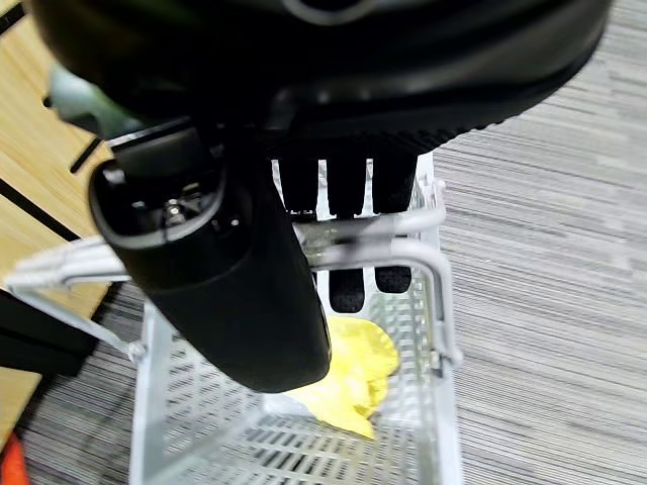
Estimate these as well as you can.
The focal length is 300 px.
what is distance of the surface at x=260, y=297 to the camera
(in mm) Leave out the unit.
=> 65
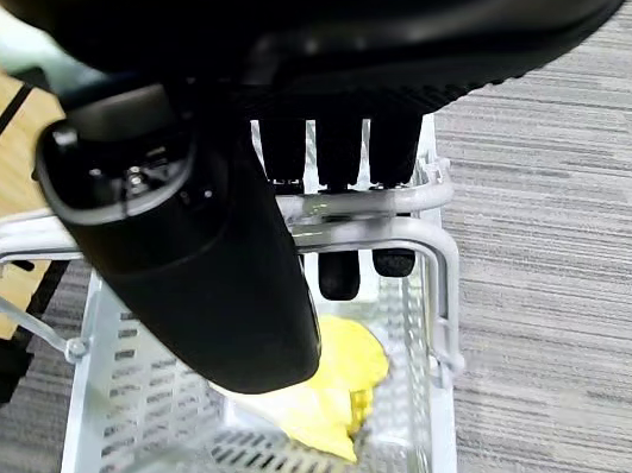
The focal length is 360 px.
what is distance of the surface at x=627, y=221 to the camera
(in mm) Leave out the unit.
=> 693
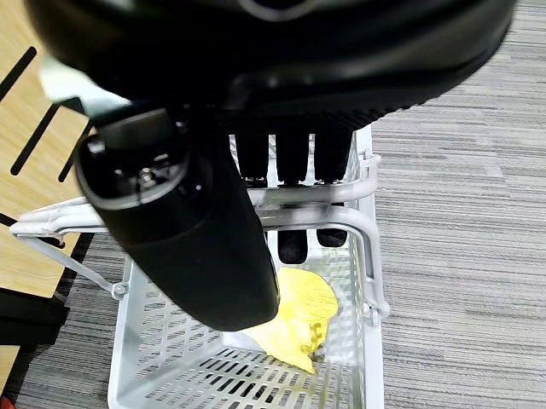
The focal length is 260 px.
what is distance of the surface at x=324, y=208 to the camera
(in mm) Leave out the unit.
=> 115
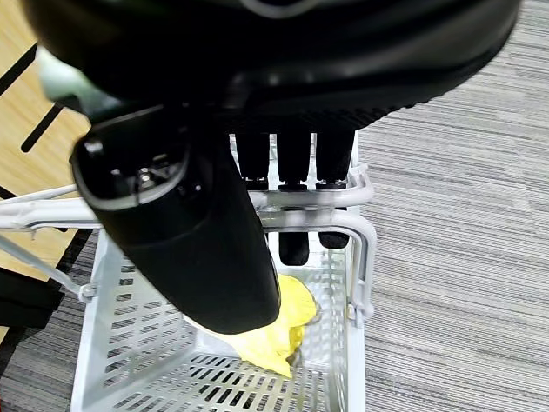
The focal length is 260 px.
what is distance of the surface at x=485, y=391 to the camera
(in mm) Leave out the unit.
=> 483
